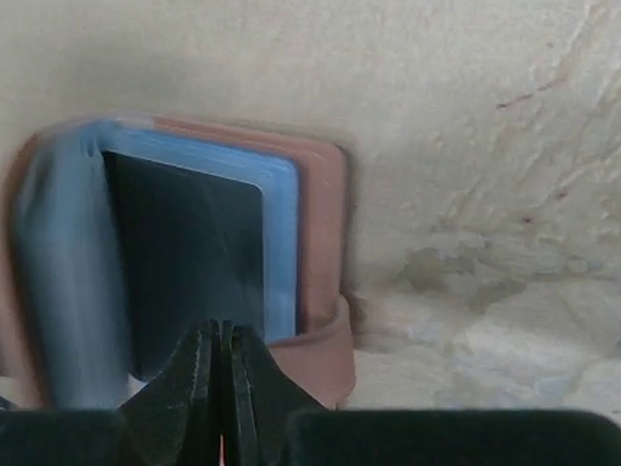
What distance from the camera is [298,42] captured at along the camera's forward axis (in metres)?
0.148

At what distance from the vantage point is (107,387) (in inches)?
7.13

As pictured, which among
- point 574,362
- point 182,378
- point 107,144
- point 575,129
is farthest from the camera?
point 107,144

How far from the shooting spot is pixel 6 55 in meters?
0.189

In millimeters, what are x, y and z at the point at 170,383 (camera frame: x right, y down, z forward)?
(-22, 23, 97)

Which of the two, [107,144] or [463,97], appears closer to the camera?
[463,97]

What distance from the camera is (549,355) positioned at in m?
0.155

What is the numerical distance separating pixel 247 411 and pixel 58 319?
9.7 centimetres

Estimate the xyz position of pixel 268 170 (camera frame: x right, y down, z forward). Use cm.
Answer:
(-1.1, -1.6, 15.9)

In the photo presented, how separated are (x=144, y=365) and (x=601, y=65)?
0.156m

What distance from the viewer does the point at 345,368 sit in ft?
0.576

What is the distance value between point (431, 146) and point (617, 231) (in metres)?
0.041

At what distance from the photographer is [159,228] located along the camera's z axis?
0.594 feet

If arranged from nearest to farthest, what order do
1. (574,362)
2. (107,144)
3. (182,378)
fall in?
(182,378)
(574,362)
(107,144)

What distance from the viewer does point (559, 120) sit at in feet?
0.435

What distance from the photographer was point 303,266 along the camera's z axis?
16.9 centimetres

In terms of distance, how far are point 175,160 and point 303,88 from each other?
0.043 meters

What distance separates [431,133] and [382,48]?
22 millimetres

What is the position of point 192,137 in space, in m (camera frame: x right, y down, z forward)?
(-0.032, -0.026, 0.167)

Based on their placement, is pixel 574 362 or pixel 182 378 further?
pixel 574 362

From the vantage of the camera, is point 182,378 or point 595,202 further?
point 595,202

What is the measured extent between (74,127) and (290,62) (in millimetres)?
72

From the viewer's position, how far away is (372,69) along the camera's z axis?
0.143m
